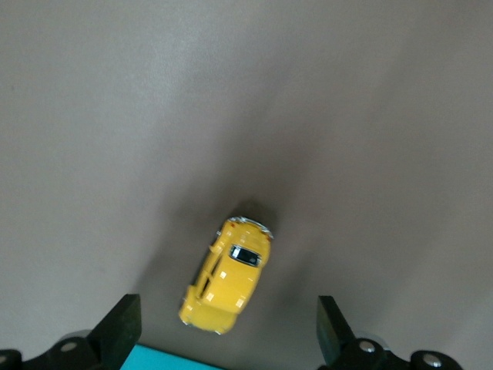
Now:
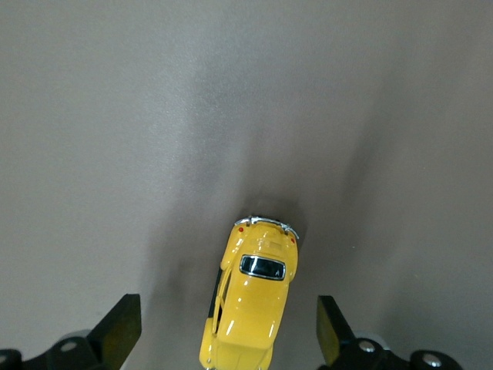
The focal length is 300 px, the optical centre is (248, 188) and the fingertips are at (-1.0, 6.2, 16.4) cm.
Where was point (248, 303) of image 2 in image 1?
[230, 280]
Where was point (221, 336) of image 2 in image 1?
[204, 301]
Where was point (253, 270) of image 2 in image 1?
[237, 256]
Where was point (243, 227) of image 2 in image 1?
[234, 224]
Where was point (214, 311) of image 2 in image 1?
[199, 281]
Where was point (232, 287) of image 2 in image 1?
[220, 266]
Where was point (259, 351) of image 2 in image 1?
[230, 314]
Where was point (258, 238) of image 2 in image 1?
[244, 234]
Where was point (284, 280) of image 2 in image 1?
[258, 266]
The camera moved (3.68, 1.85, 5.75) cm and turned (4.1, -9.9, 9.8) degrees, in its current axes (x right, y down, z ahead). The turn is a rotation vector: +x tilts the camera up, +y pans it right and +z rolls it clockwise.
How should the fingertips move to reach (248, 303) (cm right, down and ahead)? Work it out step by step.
Same point in image 1: (230, 280)
Lens distortion: small
Without the rotation = (230, 280) rotated by (-4.1, 9.9, -9.8) degrees = (300, 302)
Parallax in x = 300 − 248 = 52 px
Pixels from centre = 300 − 248 = 52 px
Depth = (focal length × move right − pixels from centre × move ahead) / parallax = (300 × 3.68 − 52 × 5.75) / 52 = (1104 − 299) / 52 = 805 / 52 = 15.5 cm
Right of the camera = (x − centre x) × depth / focal length = (248 − 248) × 15.5 / 300 = 0.0 cm
Down from the camera = (y − centre y) × depth / focal length = (303 − 188) × 15.5 / 300 = 5.9 cm
Offset = (right, down, depth) − fingertips = (0.0, 5.9, 15.5) − (-1.0, 6.2, 16.4) = (1.0, -0.3, -0.9) cm
Between the fingers? yes
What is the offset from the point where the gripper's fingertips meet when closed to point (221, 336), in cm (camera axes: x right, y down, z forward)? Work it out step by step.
Same point in image 1: (204, 301)
Lens distortion: small
Without the rotation = (204, 301) rotated by (-4.1, 9.9, -9.8) degrees = (278, 327)
Parallax in x = 278 − 221 = 57 px
Pixels from centre = 278 − 248 = 30 px
Depth = (focal length × move right − pixels from centre × move ahead) / parallax = (300 × 3.68 − 30 × 5.75) / 57 = (1104 − 172.5) / 57 = 931.5 / 57 = 16.3 cm
Right of the camera = (x − centre x) × depth / focal length = (221 − 248) × 16.3 / 300 = -1.5 cm
Down from the camera = (y − centre y) × depth / focal length = (336 − 188) × 16.3 / 300 = 8.0 cm
Offset = (right, down, depth) − fingertips = (-1.5, 8.0, 16.3) − (-1.0, 6.2, 16.4) = (-0.5, 1.8, -0.1) cm
Between the fingers? no
